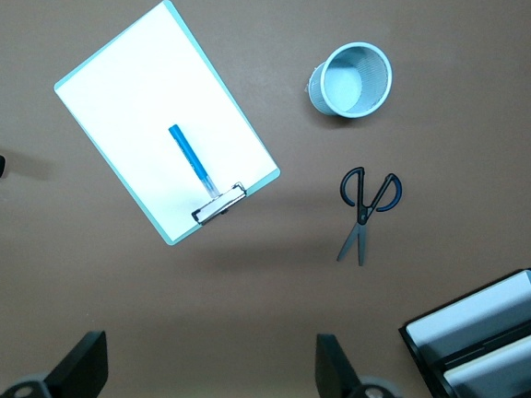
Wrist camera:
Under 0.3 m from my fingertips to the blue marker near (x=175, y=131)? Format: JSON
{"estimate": false}
